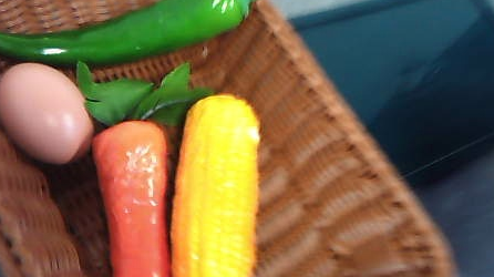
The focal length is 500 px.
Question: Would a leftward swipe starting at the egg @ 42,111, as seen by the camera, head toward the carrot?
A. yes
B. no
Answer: B

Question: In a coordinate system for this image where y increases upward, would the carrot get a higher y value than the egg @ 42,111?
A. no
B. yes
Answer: A

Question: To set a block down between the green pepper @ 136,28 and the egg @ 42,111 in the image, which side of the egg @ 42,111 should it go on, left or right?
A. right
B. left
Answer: A

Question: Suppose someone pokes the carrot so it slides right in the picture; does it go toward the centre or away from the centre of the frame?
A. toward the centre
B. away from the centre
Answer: A

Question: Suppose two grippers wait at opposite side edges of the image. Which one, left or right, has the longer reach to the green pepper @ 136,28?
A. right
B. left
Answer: A

